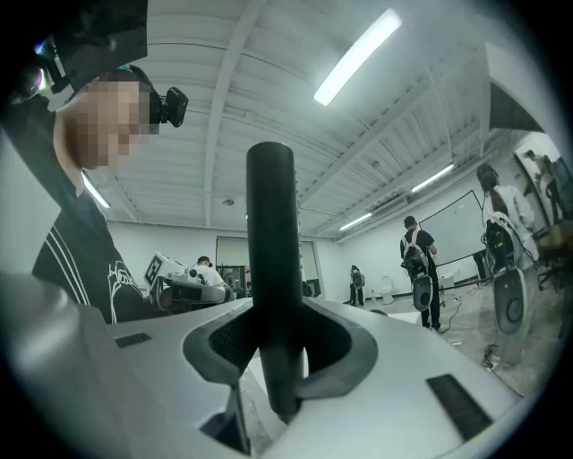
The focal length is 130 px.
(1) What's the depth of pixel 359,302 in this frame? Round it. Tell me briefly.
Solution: 3.7 meters.
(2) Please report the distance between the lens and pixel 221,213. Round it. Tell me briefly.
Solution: About 2.9 meters.
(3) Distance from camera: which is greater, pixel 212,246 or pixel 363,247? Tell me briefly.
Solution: Pixel 363,247 is the more distant one.
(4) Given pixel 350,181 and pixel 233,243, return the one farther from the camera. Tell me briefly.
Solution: Farther: pixel 233,243
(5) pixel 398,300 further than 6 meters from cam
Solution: No.
